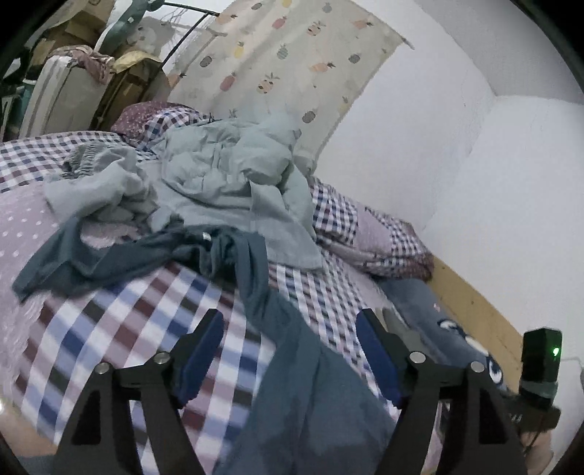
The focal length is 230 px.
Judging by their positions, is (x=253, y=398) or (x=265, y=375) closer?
(x=253, y=398)

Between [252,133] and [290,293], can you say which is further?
[252,133]

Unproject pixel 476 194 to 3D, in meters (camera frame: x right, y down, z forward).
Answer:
(1.433, -0.449, 1.210)

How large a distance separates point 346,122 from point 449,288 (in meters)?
1.243

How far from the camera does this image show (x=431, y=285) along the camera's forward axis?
1241mm

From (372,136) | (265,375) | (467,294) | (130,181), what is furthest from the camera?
(372,136)

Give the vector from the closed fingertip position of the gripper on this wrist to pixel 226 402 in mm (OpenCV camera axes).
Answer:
(-68, 132, 75)

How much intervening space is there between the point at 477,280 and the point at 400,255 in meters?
0.552

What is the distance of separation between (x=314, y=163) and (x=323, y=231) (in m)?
0.378

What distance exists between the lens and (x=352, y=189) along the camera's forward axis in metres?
1.450

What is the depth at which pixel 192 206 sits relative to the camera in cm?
54.8

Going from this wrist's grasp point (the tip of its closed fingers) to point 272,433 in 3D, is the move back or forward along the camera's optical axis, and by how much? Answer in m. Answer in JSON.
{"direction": "forward", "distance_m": 0.057}

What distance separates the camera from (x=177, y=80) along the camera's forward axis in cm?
102.9

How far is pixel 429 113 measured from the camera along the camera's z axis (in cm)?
121.5

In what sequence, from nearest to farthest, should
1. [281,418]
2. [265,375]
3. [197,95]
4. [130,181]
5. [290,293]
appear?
[281,418] < [265,375] < [130,181] < [290,293] < [197,95]

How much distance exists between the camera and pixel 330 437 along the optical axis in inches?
8.52

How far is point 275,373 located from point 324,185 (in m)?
1.084

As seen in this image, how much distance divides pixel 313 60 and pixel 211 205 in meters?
1.284

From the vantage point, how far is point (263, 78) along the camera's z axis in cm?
110.7

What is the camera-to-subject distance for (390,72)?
1089 mm

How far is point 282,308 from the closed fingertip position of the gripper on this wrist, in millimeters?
229

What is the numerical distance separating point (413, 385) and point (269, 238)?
0.569m

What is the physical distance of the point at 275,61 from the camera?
1.057 meters

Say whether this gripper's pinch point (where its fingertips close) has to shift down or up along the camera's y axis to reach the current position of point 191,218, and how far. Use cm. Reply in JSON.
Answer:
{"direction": "up", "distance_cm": 11.8}

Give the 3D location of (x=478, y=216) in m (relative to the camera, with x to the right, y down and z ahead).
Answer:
(1.345, -0.259, 1.135)

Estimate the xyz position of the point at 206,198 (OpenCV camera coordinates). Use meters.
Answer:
(-0.222, -0.149, 0.577)

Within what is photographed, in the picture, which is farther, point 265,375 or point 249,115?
point 249,115
